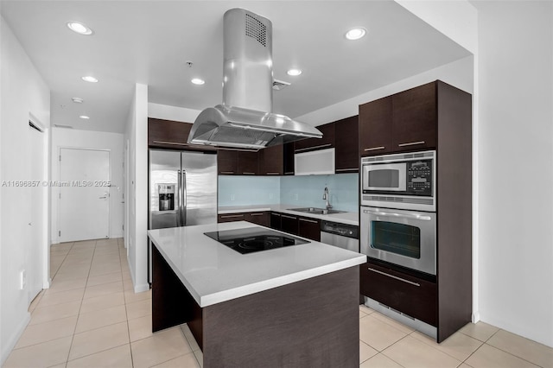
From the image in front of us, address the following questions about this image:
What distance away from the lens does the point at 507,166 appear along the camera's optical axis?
239 cm

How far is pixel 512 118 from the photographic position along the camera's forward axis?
2.35 meters

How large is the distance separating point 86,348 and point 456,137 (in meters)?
3.58

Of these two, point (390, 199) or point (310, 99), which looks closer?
point (390, 199)

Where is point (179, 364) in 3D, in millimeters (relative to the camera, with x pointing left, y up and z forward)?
(720, -1342, 2020)

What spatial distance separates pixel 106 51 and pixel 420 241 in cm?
327

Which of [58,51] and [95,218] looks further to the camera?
[95,218]

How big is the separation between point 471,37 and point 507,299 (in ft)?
7.82

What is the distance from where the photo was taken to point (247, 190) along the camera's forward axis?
16.9 ft

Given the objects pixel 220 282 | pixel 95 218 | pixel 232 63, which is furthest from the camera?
pixel 95 218

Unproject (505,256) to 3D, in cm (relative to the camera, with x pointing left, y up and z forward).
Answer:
(-203, -65, 241)

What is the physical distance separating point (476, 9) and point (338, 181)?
2.48 m

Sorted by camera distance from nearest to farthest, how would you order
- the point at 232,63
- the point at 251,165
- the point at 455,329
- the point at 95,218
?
the point at 232,63
the point at 455,329
the point at 251,165
the point at 95,218

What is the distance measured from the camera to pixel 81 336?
7.82 ft

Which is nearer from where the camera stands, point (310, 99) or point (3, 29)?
point (3, 29)

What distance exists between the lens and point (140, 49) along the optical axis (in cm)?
246

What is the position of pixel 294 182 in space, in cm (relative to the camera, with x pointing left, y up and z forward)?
(-34, 2, 516)

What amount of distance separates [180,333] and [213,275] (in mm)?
1544

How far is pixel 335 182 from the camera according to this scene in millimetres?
4246

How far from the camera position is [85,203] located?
6.05 meters

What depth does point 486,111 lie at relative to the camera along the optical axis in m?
2.51

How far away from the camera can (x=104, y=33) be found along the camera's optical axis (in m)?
2.18

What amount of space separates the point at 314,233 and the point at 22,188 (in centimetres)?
312
